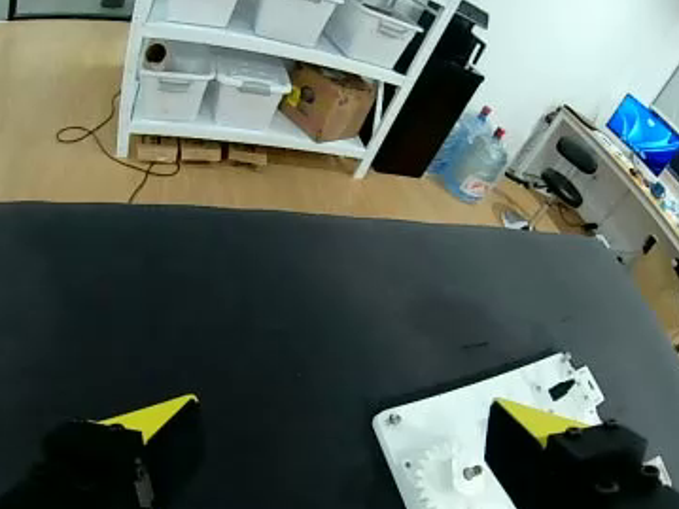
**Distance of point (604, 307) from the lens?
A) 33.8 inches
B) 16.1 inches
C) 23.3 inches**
C

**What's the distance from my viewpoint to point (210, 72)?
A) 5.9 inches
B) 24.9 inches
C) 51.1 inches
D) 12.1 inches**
C

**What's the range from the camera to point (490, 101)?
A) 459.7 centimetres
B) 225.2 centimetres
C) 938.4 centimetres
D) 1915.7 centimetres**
B

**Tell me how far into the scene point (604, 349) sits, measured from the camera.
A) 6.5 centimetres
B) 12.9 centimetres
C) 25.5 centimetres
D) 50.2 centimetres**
D

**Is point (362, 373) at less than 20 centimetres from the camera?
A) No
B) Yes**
A

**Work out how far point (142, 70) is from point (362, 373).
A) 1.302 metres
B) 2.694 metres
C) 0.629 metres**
A

